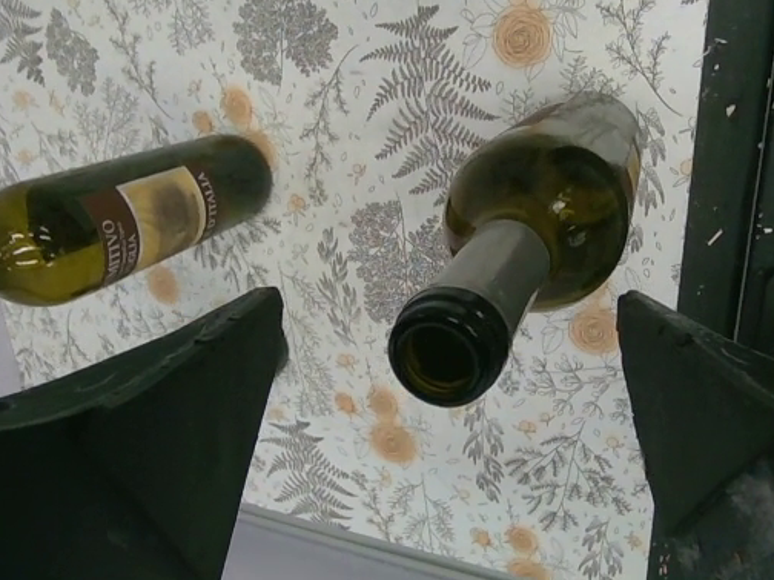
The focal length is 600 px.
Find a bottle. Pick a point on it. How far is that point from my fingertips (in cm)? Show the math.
Where the fingertips would meet: pixel (446, 304), depth ≈ 14.9 cm
Bottle: pixel (49, 240), depth ≈ 31.9 cm
Ahead = object depth - fingertip depth = 31.9 - 14.9 = 17.0 cm
Right of the fingertips ≈ -21.6 cm
Down from the fingertips ≈ -1.2 cm
Distance = √(ahead² + right² + down²) = √(17.0² + (-21.6)² + (-1.2)²) = 27.5 cm
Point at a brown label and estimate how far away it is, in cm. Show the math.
Position in the image: (149, 220)
Opposite edges: (139, 180), (166, 256)
Apparent size = √((166 - 139)² + (256 - 180)²) = 81 px
Real size ≈ 5.3 cm
Distance from the camera = focal length × real size / apparent size = 600 × 5.3 / 81 = 39.3 cm
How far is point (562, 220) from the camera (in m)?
0.203
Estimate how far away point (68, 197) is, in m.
0.334
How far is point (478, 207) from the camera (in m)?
0.211
